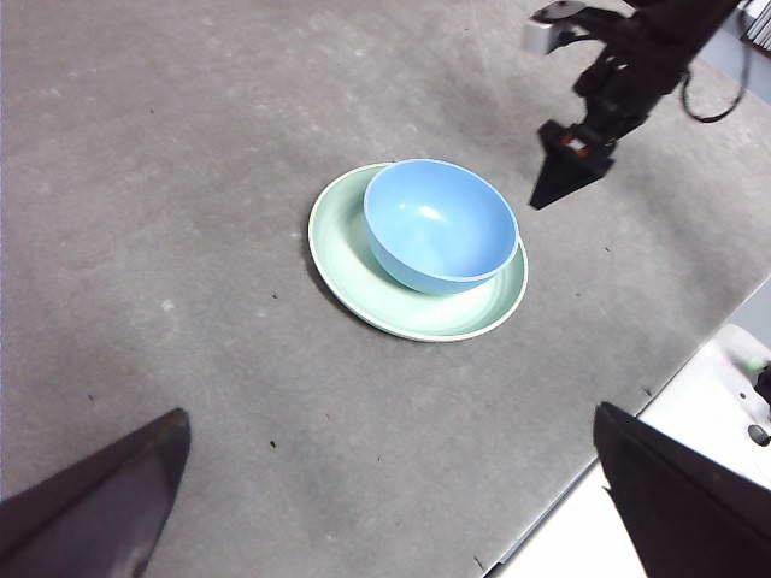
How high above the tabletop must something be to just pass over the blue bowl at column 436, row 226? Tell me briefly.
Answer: It reaches 2.1 inches.
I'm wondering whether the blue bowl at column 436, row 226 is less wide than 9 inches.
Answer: yes
